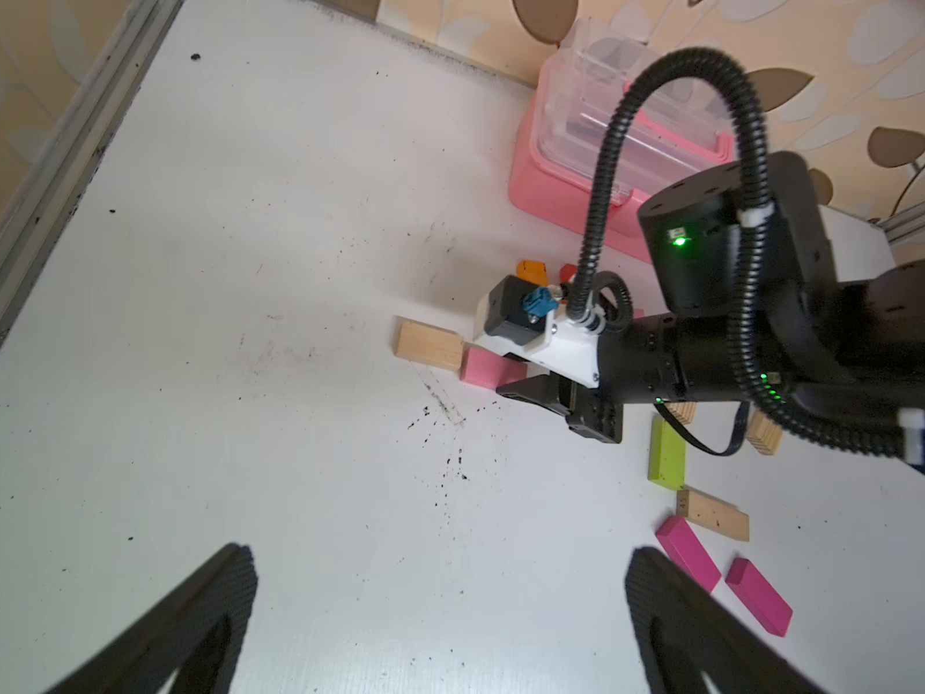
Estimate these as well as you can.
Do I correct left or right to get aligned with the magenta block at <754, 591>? right
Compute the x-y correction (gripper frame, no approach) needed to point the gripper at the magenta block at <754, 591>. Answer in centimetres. right: 29.1; down: 26.6
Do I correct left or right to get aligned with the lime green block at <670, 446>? right
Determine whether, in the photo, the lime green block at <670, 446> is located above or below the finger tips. above
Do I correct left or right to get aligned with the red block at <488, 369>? right
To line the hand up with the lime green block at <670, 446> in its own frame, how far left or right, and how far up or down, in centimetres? right: 22.8; down: 17.1
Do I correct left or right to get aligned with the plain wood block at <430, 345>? left
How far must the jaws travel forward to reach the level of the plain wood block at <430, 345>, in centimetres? 24.5
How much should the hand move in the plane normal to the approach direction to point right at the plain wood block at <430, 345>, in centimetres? left: 1.1; down: 6.8
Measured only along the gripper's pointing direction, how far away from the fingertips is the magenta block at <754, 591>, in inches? 6.4
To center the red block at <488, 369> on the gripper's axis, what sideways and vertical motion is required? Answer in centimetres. right: 4.2; down: 9.0
